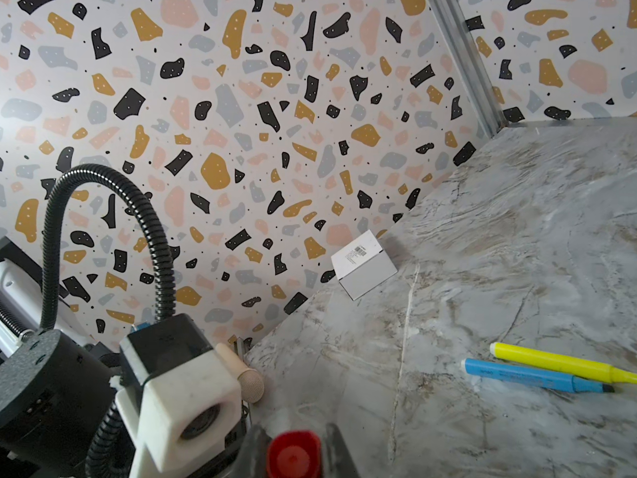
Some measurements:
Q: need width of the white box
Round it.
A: The white box has a width of 9 centimetres.
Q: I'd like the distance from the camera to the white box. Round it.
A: The camera is separated from the white box by 57 centimetres.
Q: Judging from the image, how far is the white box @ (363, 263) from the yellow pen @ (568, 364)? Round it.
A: Measured in 3D, the distance from the white box to the yellow pen @ (568, 364) is 30 centimetres.
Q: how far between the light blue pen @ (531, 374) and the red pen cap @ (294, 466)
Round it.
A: From the light blue pen @ (531, 374) to the red pen cap it is 33 centimetres.
